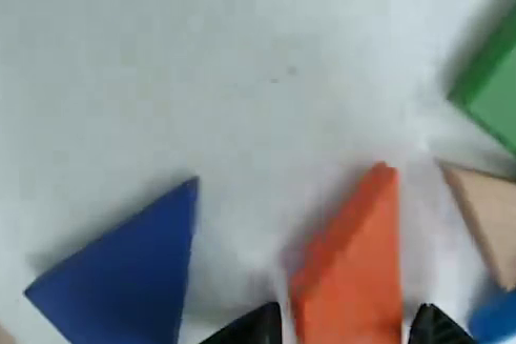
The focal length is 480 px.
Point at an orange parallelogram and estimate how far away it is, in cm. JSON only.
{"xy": [351, 284], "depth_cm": 12.9}
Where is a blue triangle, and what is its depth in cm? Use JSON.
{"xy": [125, 288], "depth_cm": 13.3}
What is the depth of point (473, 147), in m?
0.127
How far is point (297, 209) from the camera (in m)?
0.130
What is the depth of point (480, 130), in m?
0.124
